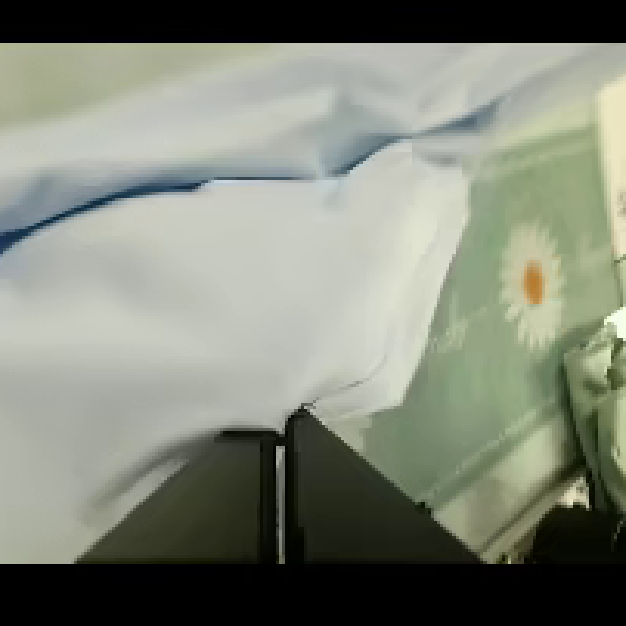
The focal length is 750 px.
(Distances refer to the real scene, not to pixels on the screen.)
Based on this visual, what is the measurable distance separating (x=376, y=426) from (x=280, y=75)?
0.27 m

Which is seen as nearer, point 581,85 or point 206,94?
point 206,94

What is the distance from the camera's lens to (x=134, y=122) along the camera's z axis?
1.414 feet

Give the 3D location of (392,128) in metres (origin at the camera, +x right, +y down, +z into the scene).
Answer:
(0.065, -0.151, 0.612)

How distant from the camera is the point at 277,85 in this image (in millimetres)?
509

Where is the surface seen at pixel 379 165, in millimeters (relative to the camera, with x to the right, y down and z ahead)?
(53, -117, 596)

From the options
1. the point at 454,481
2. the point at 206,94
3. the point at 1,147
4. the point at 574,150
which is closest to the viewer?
the point at 1,147

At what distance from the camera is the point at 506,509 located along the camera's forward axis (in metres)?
0.68

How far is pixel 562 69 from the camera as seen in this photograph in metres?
0.79

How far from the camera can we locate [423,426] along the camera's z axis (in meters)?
0.61

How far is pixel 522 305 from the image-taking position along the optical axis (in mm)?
732

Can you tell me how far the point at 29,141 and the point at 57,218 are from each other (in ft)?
0.15

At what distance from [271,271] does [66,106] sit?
0.17m

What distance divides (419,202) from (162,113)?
25.7 centimetres

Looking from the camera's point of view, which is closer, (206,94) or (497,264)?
(206,94)

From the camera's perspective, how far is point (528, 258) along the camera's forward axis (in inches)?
29.27

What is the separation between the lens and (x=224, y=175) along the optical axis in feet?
1.63

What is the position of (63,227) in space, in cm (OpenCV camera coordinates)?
(-14.1, -4.8, 41.6)

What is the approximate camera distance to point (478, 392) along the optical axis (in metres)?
0.67

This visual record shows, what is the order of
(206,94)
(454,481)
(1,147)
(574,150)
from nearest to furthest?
(1,147)
(206,94)
(454,481)
(574,150)

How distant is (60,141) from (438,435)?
38.7 cm

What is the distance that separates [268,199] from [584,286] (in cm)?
45.1

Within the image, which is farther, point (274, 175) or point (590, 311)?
point (590, 311)
